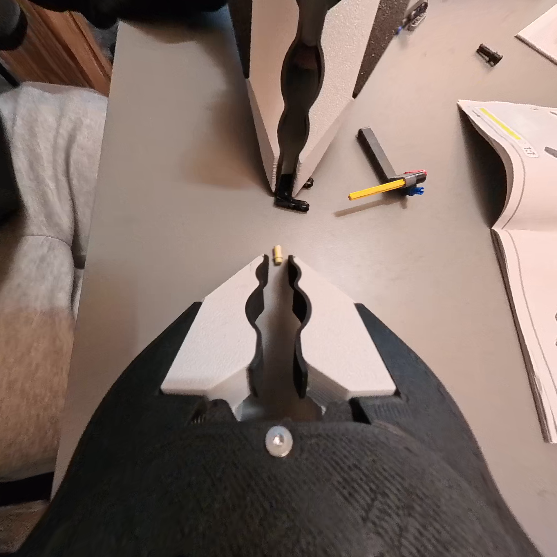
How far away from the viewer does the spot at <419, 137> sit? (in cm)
19.3

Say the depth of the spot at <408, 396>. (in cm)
6.2

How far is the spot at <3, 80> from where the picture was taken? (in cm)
98.6

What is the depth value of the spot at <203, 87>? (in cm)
19.4

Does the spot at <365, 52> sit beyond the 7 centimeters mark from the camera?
Yes

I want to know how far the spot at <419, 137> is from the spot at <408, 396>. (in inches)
8.4

